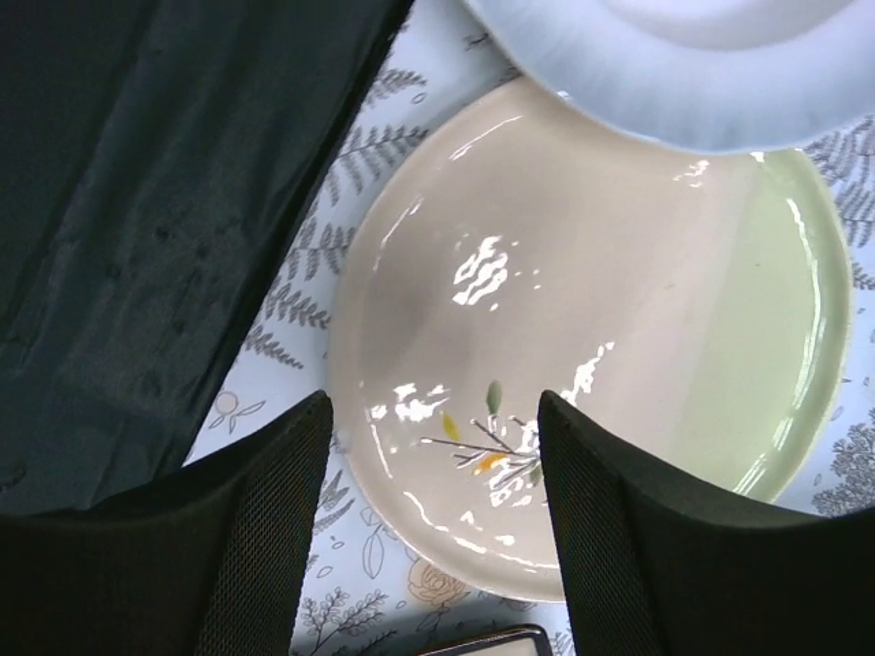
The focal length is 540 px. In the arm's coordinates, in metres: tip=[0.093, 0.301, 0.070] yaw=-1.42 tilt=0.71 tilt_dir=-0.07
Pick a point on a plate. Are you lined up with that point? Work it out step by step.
Plate: pixel (542, 249)
Where the gripper would land, going straight down: (409, 361)
Error right in the image ≈ 0.050 m
Error up in the image ≈ 0.040 m
Image right, in the arm's axes = (cos(yaw), sin(yaw)) = (cos(-1.42), sin(-1.42)) = (0.150, -0.989)
Image up, in the arm's axes = (-sin(yaw), cos(yaw)) = (0.989, 0.150)
Move = error right × image right + error up × image up = 0.050 × (0.150, -0.989) + 0.040 × (0.989, 0.150) = (0.047, -0.043) m
New position = tip + move = (0.093, 0.301) + (0.047, -0.043) = (0.140, 0.258) m
Distance to move = √(0.047² + (-0.043)²) = 0.064 m
Lined up (within 0.02 m)? 0.064 ≥ 0.02, so no
